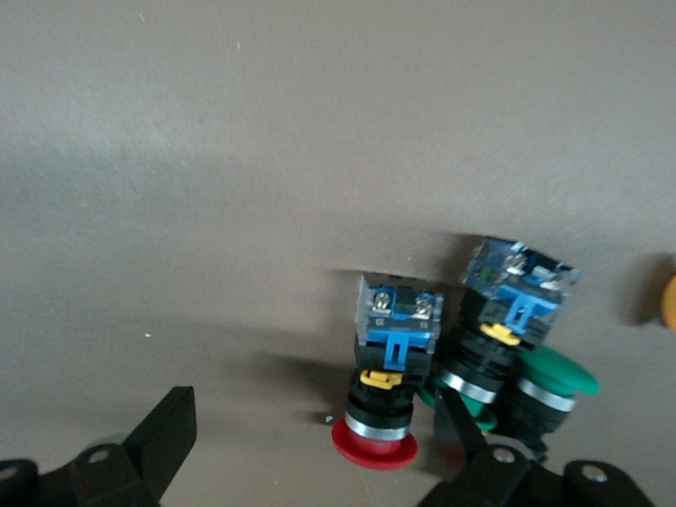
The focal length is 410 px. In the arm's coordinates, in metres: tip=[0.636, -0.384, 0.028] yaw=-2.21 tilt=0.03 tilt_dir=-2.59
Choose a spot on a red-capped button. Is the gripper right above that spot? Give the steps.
Red-capped button: pixel (382, 424)
Going straight down, the gripper lands at: (317, 382)
Gap right in the image ~ 0.025 m
Gap up in the image ~ -0.002 m
Image right, in the arm's axes = (cos(yaw), sin(yaw)) = (cos(-2.21), sin(-2.21)) = (-0.597, -0.803)
Image up, in the arm's axes = (-sin(yaw), cos(yaw)) = (0.803, -0.597)
Move = gap right * image right + gap up * image up = 0.025 * (-0.597, -0.803) + (-0.002) * (0.803, -0.597) = (-0.017, -0.019) m
New position = tip + move = (0.636, -0.384) + (-0.017, -0.019) = (0.619, -0.403) m
Distance to move = sqrt((-0.017)**2 + (-0.019)**2) = 0.025 m
Lined up (within 0.02 m)? 0.025 >= 0.02, so no
